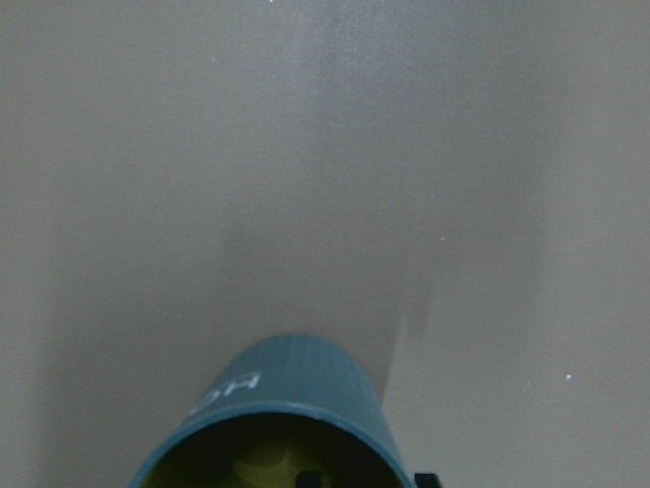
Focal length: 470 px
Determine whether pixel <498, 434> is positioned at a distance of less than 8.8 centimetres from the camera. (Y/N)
N
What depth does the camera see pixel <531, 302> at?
Pixel <531, 302> lies at roughly 21.8 centimetres from the camera.
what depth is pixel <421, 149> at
Seen from the camera, pixel <421, 149> lies at a depth of 21.6 centimetres.
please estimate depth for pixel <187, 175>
The distance between the lens and pixel <187, 175> is 21.4 centimetres.
